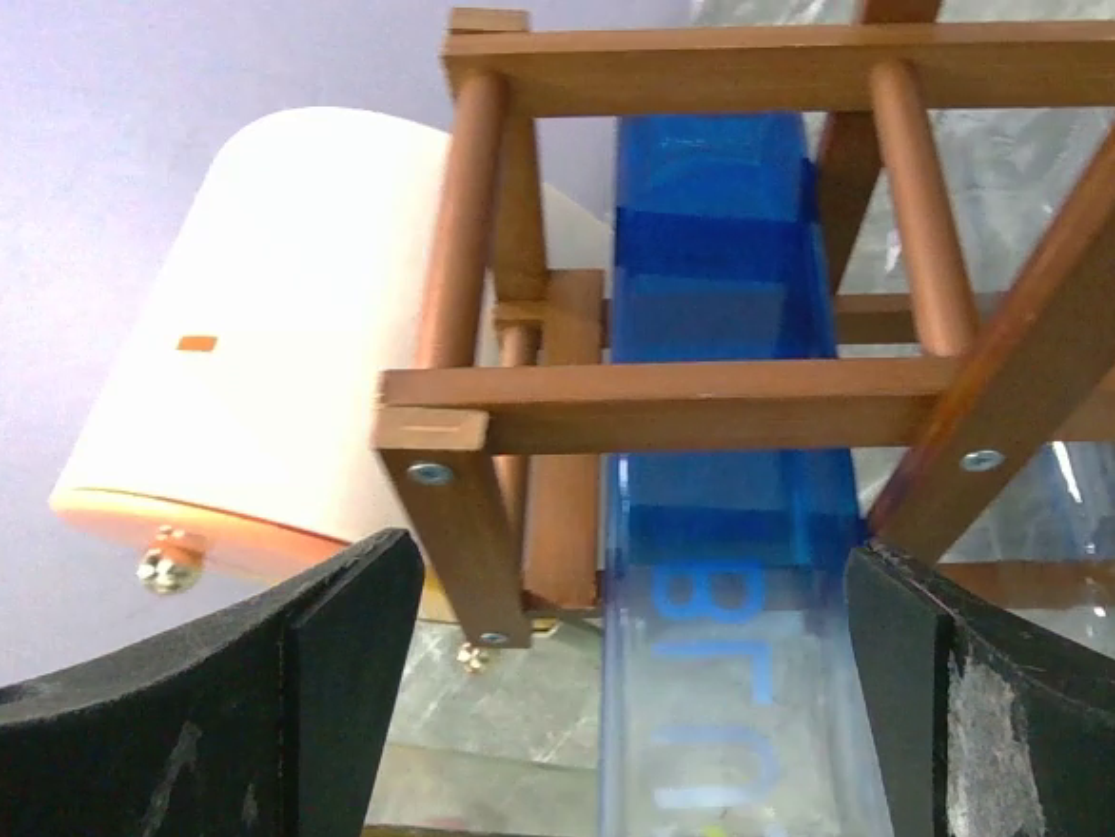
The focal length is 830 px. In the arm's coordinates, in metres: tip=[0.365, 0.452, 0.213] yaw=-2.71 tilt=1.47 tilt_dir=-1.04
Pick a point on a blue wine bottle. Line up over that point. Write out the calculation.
Blue wine bottle: at (722, 478)
Going straight down, the gripper lands at: (797, 625)
Offset right in the image ≈ -0.010 m
Offset up in the image ≈ 0.035 m
Image right, in the arm's axes = (cos(yaw), sin(yaw)) = (cos(-2.71), sin(-2.71)) = (-0.908, -0.418)
Image up, in the arm's axes = (-sin(yaw), cos(yaw)) = (0.418, -0.908)
Move = offset right × image right + offset up × image up = -0.010 × (-0.908, -0.418) + 0.035 × (0.418, -0.908) = (0.024, -0.028) m
Target = tip + move = (0.365, 0.452) + (0.024, -0.028) = (0.389, 0.424) m
Length of the move = √(0.024² + (-0.028)²) = 0.037 m
Already lined up (within 0.02 m)? 0.037 ≥ 0.02, so no
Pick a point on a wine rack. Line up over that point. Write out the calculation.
Wine rack: at (910, 398)
Going straight down, the gripper lands at: (797, 625)
Offset right in the image ≈ 0.045 m
Offset up in the image ≈ 0.027 m
Image right, in the arm's axes = (cos(yaw), sin(yaw)) = (cos(-2.71), sin(-2.71)) = (-0.908, -0.418)
Image up, in the arm's axes = (-sin(yaw), cos(yaw)) = (0.418, -0.908)
Move = offset right × image right + offset up × image up = 0.045 × (-0.908, -0.418) + 0.027 × (0.418, -0.908) = (-0.030, -0.043) m
Target = tip + move = (0.365, 0.452) + (-0.030, -0.043) = (0.335, 0.409) m
Length of the move = √((-0.030)² + (-0.043)²) = 0.052 m
Already lined up (within 0.02 m)? 0.052 ≥ 0.02, so no
